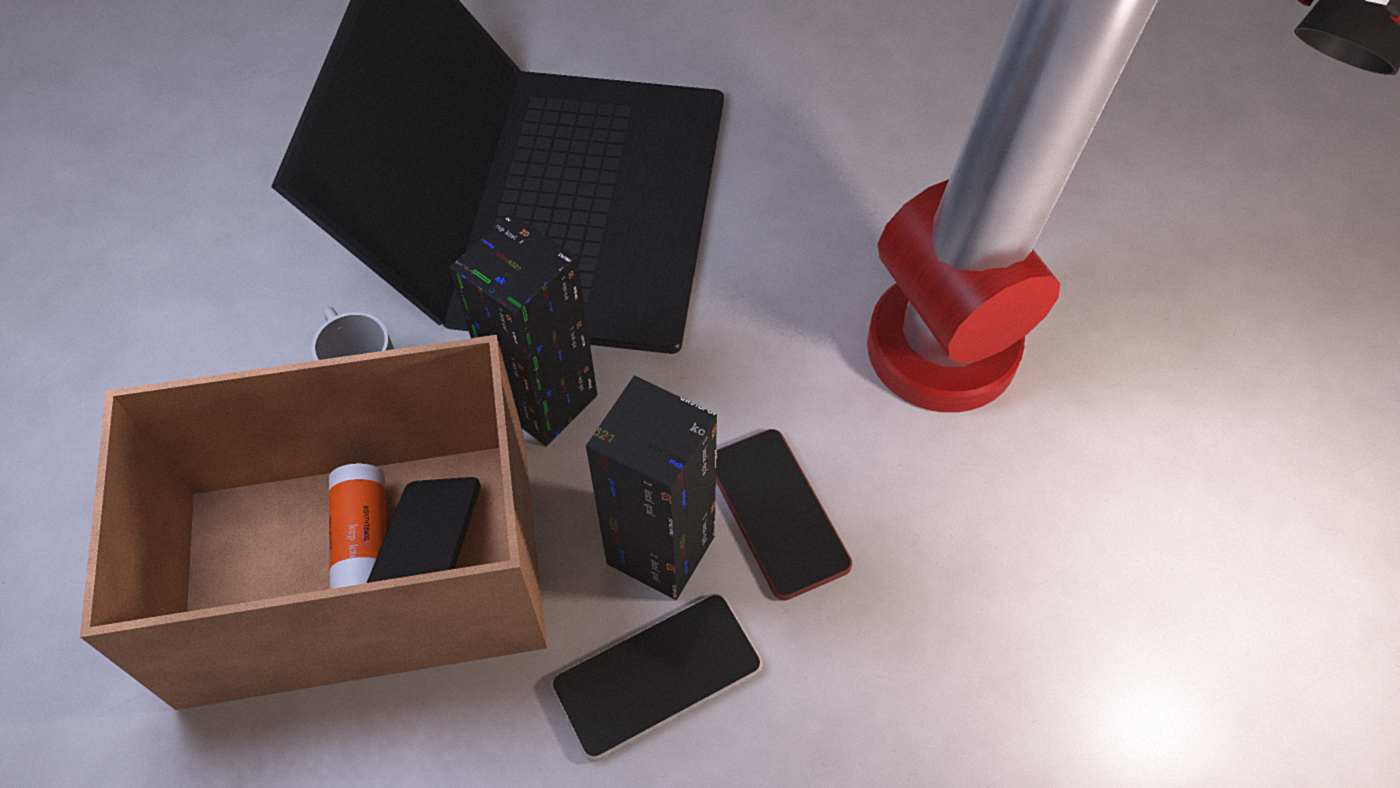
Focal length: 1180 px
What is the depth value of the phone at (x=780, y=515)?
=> Roughly 102.8cm.
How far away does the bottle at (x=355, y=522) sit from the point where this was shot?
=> Roughly 98.0cm.
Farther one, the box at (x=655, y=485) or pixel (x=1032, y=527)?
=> Pixel (x=1032, y=527).
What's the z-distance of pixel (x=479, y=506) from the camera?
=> Roughly 103.9cm.
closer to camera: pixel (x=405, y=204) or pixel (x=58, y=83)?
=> Pixel (x=405, y=204).
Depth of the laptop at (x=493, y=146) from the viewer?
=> Roughly 124.3cm.
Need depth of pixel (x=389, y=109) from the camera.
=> Roughly 111.5cm.
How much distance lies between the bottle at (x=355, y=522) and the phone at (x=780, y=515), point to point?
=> Roughly 35.9cm.
